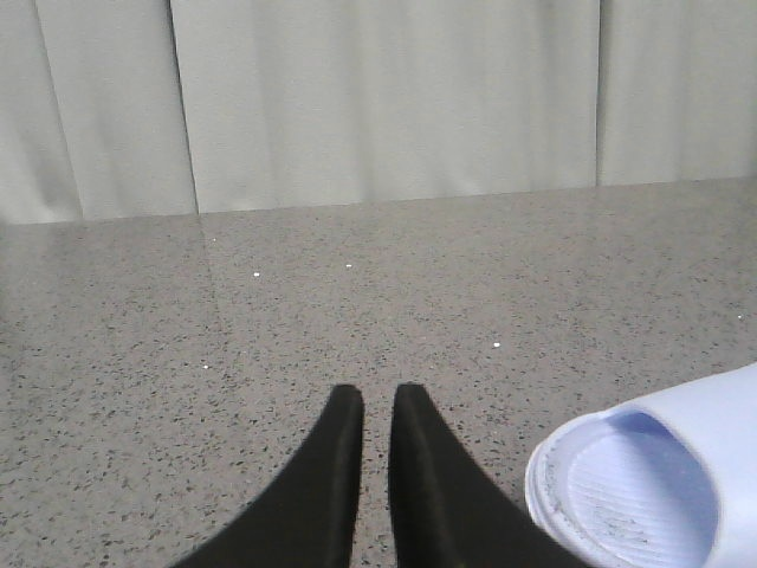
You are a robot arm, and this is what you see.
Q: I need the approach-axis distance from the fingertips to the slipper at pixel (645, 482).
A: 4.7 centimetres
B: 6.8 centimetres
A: B
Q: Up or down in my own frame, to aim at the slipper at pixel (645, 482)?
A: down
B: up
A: A
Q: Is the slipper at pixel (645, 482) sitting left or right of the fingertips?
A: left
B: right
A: B
